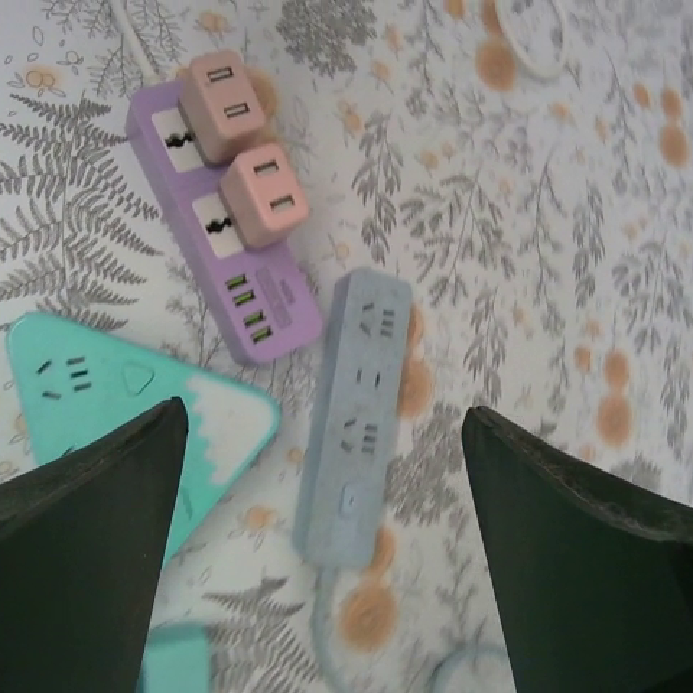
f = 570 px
Which horizontal direction in the frame leads the teal triangular socket to the grey strip? -> Right.
Is the grey strip too wide for fingers limited to a 10 cm opening? -> No.
